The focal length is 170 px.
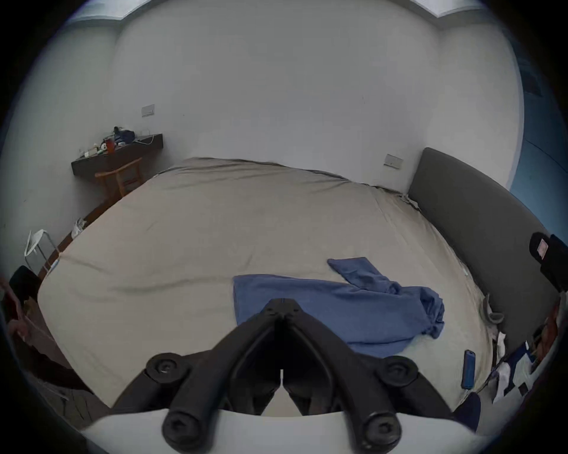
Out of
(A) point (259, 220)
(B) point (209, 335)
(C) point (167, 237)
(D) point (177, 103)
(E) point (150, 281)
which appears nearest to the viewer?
(B) point (209, 335)

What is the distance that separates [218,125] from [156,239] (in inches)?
40.50

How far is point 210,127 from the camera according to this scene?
1082 mm

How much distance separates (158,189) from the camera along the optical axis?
0.75 meters

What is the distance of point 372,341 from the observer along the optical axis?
1.000ft

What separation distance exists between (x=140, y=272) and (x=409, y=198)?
1766 mm

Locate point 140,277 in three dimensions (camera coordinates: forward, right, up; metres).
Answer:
(0.343, -0.398, -0.139)

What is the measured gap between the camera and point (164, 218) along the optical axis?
56.2 cm

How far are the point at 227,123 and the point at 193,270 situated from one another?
1.13 m

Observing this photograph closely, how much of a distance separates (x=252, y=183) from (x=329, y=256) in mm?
608

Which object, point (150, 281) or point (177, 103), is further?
point (177, 103)

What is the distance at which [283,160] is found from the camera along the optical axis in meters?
1.23

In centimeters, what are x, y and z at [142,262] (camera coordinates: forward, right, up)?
(38.3, -42.9, -10.6)

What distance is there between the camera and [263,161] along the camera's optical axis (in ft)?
4.08

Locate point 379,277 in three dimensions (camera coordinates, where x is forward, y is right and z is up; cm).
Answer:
(45.6, 29.5, -15.7)

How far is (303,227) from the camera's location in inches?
25.27

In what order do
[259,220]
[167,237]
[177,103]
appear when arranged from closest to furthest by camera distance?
[167,237]
[259,220]
[177,103]

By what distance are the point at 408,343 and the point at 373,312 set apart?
14.2 centimetres

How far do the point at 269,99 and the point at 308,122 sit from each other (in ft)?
1.07

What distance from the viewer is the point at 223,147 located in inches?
46.62

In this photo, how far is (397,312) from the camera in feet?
1.21

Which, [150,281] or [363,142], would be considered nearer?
[150,281]
